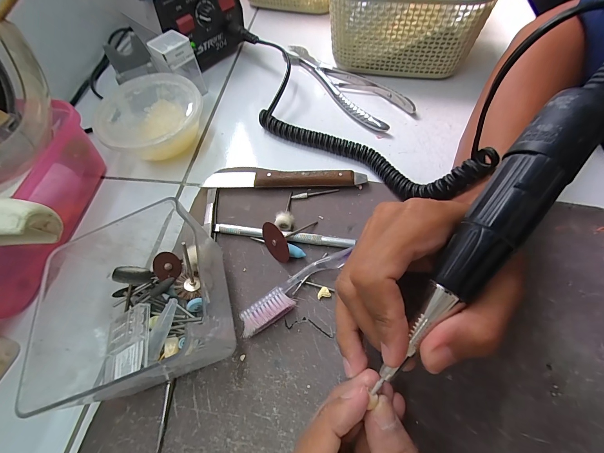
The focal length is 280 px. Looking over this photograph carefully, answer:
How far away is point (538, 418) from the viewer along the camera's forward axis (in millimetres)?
165

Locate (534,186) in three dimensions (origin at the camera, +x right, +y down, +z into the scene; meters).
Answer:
(0.100, -0.017, 0.119)

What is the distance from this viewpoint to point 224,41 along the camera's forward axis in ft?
1.183

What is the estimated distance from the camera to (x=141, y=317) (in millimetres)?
187

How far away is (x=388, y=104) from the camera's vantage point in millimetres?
314

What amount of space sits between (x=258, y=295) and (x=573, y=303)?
22.6cm

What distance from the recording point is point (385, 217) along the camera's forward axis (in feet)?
0.516

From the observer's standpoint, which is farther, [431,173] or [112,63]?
[112,63]

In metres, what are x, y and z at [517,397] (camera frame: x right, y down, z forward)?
(0.133, 0.105, 0.171)

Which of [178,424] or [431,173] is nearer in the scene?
[178,424]

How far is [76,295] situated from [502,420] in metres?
0.279

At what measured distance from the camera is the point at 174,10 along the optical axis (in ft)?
0.987

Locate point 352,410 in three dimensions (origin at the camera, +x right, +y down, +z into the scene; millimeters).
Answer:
(23, 82, 124)

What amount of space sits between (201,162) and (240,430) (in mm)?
236

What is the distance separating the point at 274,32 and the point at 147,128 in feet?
0.882

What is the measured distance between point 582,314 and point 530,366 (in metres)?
0.056

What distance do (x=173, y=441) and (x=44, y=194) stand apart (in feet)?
0.713

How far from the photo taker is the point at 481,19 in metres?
0.270

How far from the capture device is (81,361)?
16.8cm

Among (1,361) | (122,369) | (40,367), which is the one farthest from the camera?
(1,361)

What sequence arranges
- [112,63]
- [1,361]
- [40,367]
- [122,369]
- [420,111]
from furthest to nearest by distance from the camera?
[112,63]
[420,111]
[1,361]
[122,369]
[40,367]

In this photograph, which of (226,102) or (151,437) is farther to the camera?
(226,102)

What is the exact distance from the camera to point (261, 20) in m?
0.430
